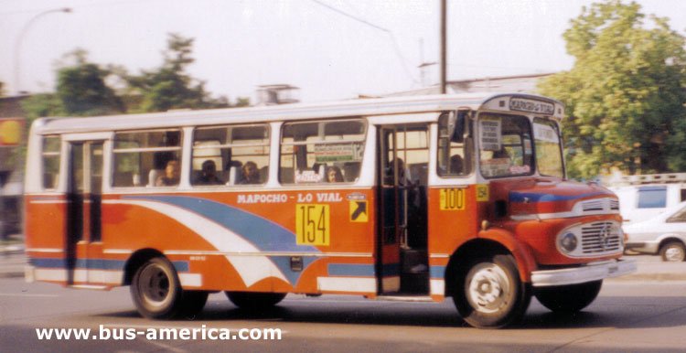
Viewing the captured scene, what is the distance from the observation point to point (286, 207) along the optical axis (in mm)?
12055

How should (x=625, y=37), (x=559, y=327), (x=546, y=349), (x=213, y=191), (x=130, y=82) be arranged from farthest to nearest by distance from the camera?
1. (x=130, y=82)
2. (x=625, y=37)
3. (x=213, y=191)
4. (x=559, y=327)
5. (x=546, y=349)

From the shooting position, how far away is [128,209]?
532 inches

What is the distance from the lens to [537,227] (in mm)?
10344

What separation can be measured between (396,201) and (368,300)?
4.40m

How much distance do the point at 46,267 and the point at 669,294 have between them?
953 centimetres

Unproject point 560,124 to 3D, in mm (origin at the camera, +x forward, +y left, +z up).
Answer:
(12609, -2992, 712)

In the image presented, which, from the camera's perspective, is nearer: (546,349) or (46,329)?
(546,349)

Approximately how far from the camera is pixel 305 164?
12.0 meters

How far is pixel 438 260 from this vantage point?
1090 cm

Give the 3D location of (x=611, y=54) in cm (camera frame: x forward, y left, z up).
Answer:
(3056, -896, 408)

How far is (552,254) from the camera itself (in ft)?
33.7

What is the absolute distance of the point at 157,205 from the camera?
13234 mm

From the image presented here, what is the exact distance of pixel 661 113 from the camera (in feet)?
101

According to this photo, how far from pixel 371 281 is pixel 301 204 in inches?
56.7

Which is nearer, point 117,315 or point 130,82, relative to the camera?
point 117,315

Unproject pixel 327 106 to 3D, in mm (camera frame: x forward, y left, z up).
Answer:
(11852, 195, 906)

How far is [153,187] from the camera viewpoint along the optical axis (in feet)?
43.8

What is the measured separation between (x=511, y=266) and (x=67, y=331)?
585cm

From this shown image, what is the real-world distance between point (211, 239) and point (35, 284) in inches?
425

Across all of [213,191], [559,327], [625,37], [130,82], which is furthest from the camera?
[130,82]

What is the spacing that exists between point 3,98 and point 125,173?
39.7 meters

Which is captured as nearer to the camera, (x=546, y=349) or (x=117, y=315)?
(x=546, y=349)
